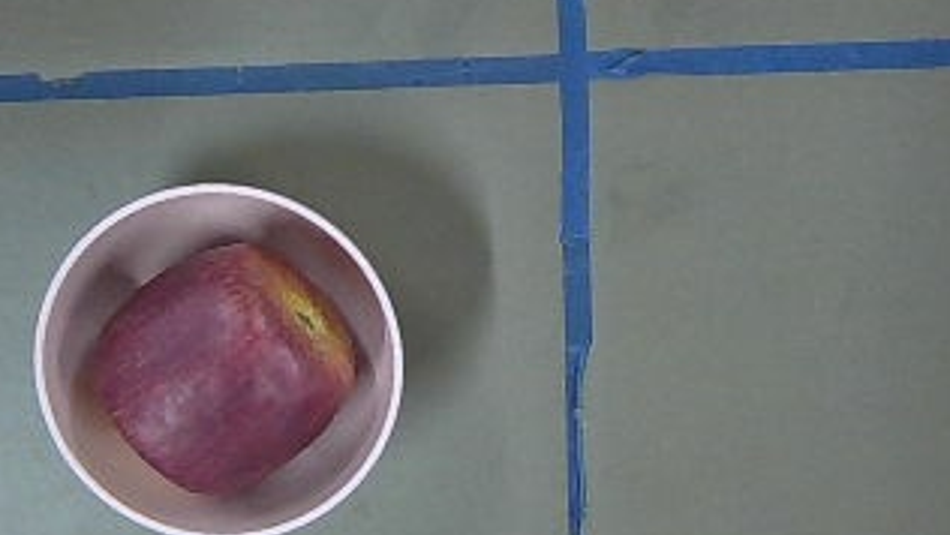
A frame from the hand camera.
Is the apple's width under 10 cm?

Yes

